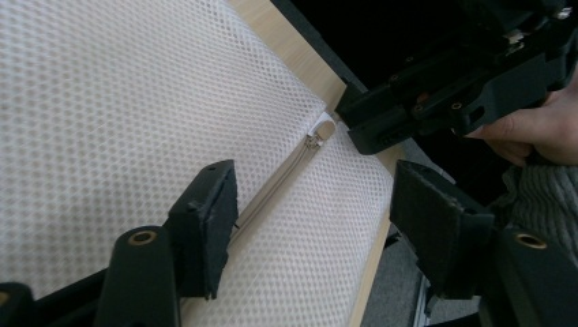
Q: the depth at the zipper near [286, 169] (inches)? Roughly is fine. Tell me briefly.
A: The depth of the zipper near [286, 169] is 7 in.
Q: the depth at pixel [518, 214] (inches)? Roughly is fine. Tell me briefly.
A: The depth of pixel [518, 214] is 9 in.
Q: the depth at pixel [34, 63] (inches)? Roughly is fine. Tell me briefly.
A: The depth of pixel [34, 63] is 5 in.
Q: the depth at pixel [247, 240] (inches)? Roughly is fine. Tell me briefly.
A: The depth of pixel [247, 240] is 6 in.
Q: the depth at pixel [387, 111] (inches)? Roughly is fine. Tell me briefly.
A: The depth of pixel [387, 111] is 8 in.
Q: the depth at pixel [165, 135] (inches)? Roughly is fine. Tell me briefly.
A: The depth of pixel [165, 135] is 6 in.
